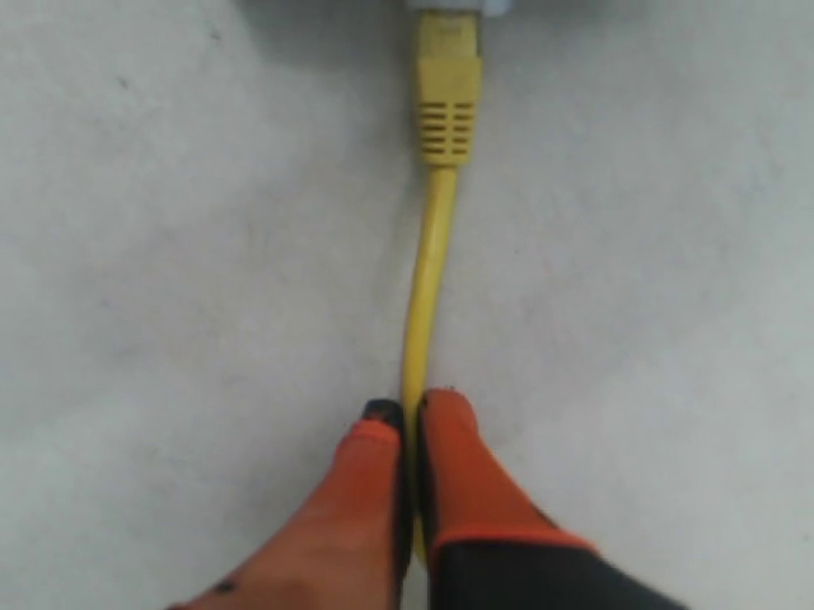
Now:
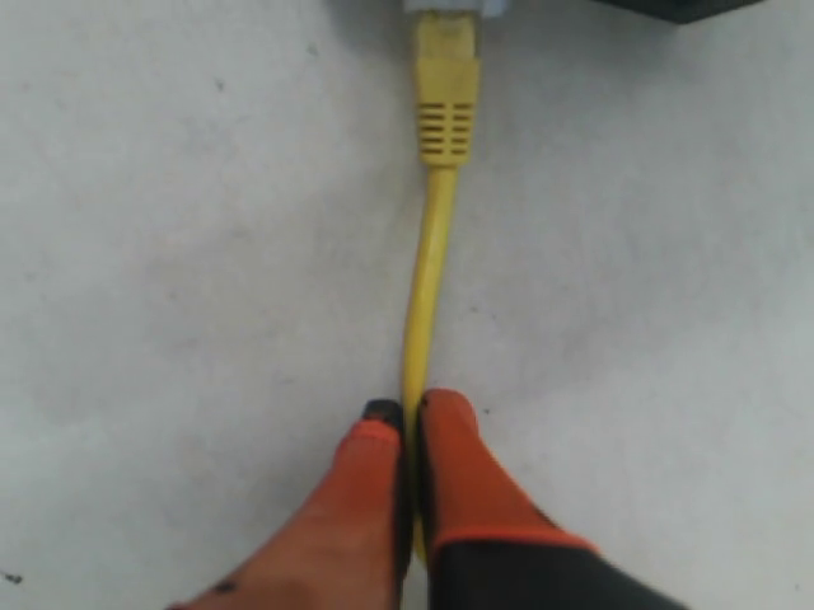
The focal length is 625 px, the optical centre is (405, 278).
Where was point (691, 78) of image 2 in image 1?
[624, 13]
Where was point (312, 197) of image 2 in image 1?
[238, 187]
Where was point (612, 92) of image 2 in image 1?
[541, 38]
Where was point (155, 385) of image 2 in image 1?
[104, 398]
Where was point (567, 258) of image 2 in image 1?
[518, 218]
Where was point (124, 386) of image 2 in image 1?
[72, 403]
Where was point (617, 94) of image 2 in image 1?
[547, 40]
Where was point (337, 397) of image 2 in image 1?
[296, 389]
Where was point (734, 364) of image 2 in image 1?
[712, 307]
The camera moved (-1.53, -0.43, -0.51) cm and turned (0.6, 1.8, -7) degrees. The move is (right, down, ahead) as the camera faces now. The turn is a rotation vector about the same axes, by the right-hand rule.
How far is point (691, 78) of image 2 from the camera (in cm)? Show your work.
In image 1: (624, 13)
Lens distortion: small
Corrected for the turn = (624, 13) rotated by (-0.6, -1.8, 7) degrees = (631, 51)
Parallax in x = 631 - 691 = -60 px
Pixels from centre = 631 - 405 = 226 px
Depth = (focal length * move right - pixels from centre * move ahead) / parallax = (625 * (-1.53) - 226 * (-0.51)) / (-60) = (-956.25 - (-115.26)) / (-60) = -840.99 / (-60) = 14.0 cm
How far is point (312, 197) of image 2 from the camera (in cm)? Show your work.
In image 1: (238, 187)
Lens distortion: small
Corrected for the turn = (238, 187) rotated by (-0.6, -1.8, 7) degrees = (229, 172)
Parallax in x = 229 - 312 = -83 px
Pixels from centre = 229 - 405 = -176 px
Depth = (focal length * move right - pixels from centre * move ahead) / parallax = (625 * (-1.53) - (-176) * (-0.51)) / (-83) = (-956.25 - 89.76) / (-83) = -1046.01 / (-83) = 12.6 cm
